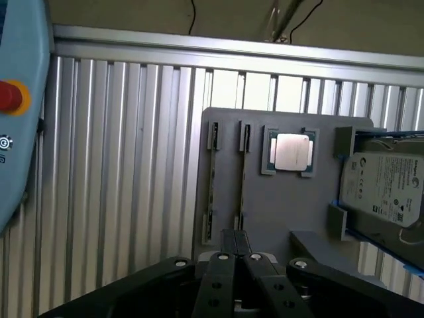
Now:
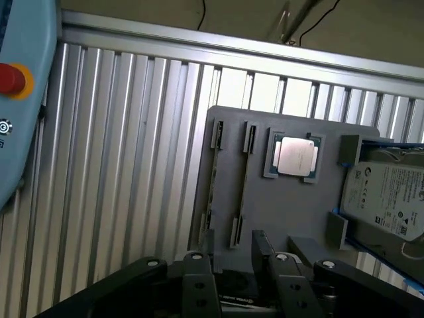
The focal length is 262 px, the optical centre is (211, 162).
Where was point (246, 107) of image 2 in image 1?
[239, 107]
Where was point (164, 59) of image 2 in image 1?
[156, 66]
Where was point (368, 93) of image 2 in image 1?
[358, 84]
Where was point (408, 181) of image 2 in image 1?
[401, 169]
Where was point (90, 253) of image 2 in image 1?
[97, 260]
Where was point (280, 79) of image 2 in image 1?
[271, 77]
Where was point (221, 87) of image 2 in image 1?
[214, 89]
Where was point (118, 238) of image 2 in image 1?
[123, 244]
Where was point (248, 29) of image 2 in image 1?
[239, 28]
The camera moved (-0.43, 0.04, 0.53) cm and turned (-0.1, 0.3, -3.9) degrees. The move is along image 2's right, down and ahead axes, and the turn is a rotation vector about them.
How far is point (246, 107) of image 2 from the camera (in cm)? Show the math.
In image 1: (239, 107)
Lens distortion: small
With the camera's turn undone = (239, 107) rotated by (0.1, -0.3, 3.9) degrees = (241, 109)
Shift in x = 241 - 246 = -5 px, too small to triangulate
Estimated depth: about 31.8 cm
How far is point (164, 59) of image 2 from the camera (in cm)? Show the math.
In image 1: (156, 66)
Lens distortion: small
With the camera's turn undone = (156, 66) rotated by (0.1, -0.3, 3.9) degrees = (161, 62)
Shift in x = 161 - 164 = -3 px, too small to triangulate
Estimated depth: about 31.2 cm
